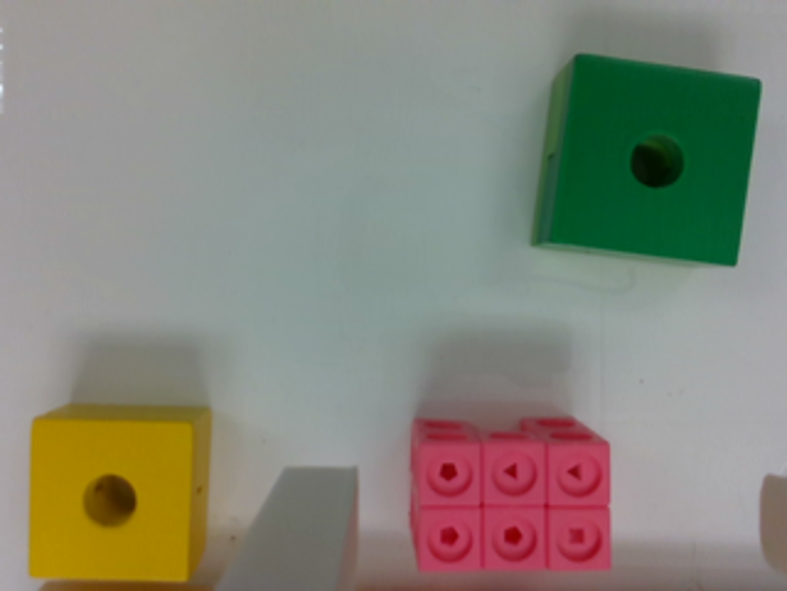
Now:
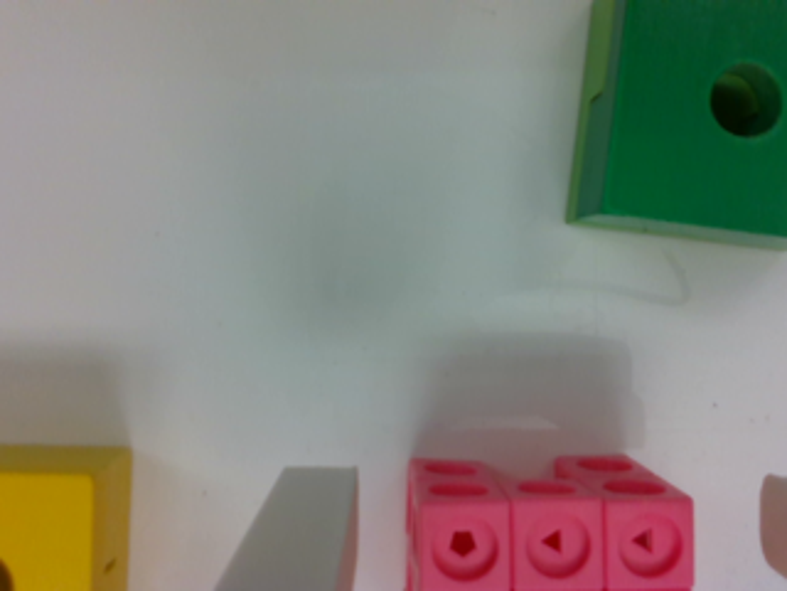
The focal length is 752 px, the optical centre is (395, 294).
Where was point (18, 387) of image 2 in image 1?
[129, 362]
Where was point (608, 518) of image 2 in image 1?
[550, 455]
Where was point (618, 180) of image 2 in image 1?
[563, 218]
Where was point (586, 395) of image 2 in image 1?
[545, 372]
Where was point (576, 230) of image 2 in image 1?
[537, 250]
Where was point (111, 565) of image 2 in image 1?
[200, 489]
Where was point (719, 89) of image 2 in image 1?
[641, 150]
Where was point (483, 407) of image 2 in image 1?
[468, 380]
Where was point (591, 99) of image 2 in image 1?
[548, 156]
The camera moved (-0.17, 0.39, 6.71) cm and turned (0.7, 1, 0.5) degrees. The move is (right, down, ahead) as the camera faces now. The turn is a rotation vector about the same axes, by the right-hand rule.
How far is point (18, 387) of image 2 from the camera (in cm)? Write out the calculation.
Same point in image 1: (129, 362)
Lens distortion: small
With the camera's turn undone = (129, 362) rotated by (-0.7, -1, -0.5) degrees = (114, 374)
Shift in x = 114 − 18 = 96 px
Pixels from centre = 114 − 395 = -281 px
Depth = (focal length × move right − pixels from centre × move ahead) / shift = (752 × (-0.17) − (-281) × 6.71) / 96 = (-127.84 − (-1885.51)) / 96 = 1757.67 / 96 = 18.3 cm
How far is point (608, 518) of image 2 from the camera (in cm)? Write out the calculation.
Same point in image 1: (550, 455)
Lens distortion: small
With the camera's turn undone = (550, 455) rotated by (-0.7, -1, -0.5) degrees = (538, 463)
Shift in x = 538 − 608 = -70 px
Pixels from centre = 538 − 395 = 143 px
Depth = (focal length × move right − pixels from centre × move ahead) / shift = (752 × (-0.17) − 143 × 6.71) / (-70) = (-127.84 − 959.53) / (-70) = -1087.37 / (-70) = 15.5 cm
